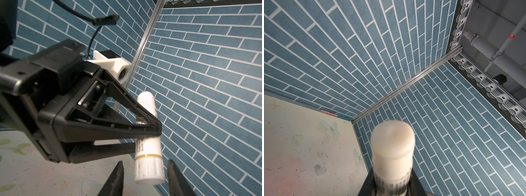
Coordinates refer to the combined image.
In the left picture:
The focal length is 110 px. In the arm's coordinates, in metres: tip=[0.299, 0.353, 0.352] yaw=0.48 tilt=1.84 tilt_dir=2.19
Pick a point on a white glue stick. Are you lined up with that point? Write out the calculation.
White glue stick: at (148, 152)
Spot straight below the gripper: (142, 166)
Offset right in the picture ~ 0.000 m
Offset up in the picture ~ -0.001 m
Picture right, in the arm's axes = (cos(yaw), sin(yaw)) = (cos(0.48), sin(0.48)) = (0.887, 0.462)
Picture up, in the arm's axes = (-sin(yaw), cos(yaw)) = (-0.462, 0.887)
Move = offset right * picture right + offset up * picture up = 0.000 * (0.887, 0.462) + (-0.001) * (-0.462, 0.887) = (0.000, -0.001) m
Target = tip + move = (0.299, 0.353) + (0.000, -0.001) = (0.299, 0.352) m
Distance to move = sqrt(0.000**2 + (-0.001)**2) = 0.001 m
Lined up (within 0.02 m)? 0.001 < 0.02, so yes
